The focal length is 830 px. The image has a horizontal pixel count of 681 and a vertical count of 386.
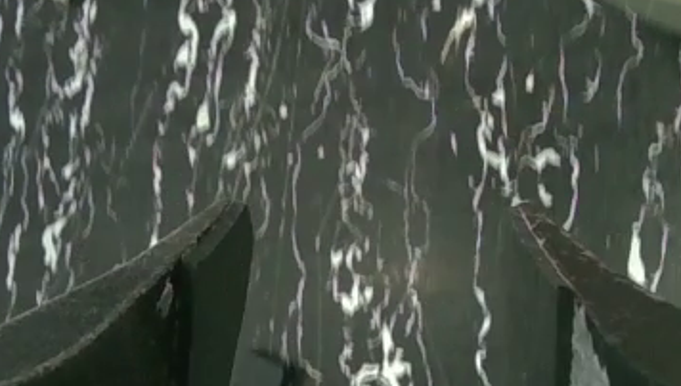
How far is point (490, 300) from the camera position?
47.2 cm

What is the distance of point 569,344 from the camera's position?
8.6cm

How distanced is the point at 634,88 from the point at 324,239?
0.22 meters

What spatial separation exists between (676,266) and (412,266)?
158mm

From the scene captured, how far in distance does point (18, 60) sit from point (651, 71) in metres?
0.61

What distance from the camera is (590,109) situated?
45.3cm

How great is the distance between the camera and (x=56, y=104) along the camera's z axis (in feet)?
2.48

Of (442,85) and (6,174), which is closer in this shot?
(442,85)

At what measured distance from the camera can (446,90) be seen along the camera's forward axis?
0.51 metres

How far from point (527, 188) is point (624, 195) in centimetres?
5.8

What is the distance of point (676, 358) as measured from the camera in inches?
2.96

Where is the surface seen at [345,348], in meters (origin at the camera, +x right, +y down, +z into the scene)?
(0.004, 0.096, 0.528)

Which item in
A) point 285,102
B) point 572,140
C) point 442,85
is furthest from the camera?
point 285,102

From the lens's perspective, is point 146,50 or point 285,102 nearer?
point 285,102

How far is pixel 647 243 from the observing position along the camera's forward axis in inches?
16.64

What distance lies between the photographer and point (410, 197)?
1.691 ft

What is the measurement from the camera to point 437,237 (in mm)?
500

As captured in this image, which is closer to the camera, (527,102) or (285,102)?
(527,102)

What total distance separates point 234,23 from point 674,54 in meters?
0.34

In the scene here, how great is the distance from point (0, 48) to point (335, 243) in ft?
1.54

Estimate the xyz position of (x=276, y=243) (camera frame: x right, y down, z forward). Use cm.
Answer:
(-4.2, 3.3, 57.6)

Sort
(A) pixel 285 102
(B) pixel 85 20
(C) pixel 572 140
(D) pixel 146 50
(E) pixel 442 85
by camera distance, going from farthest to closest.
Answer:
(B) pixel 85 20, (D) pixel 146 50, (A) pixel 285 102, (E) pixel 442 85, (C) pixel 572 140

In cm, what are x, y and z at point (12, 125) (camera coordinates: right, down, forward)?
(-30.2, -6.5, 79.4)
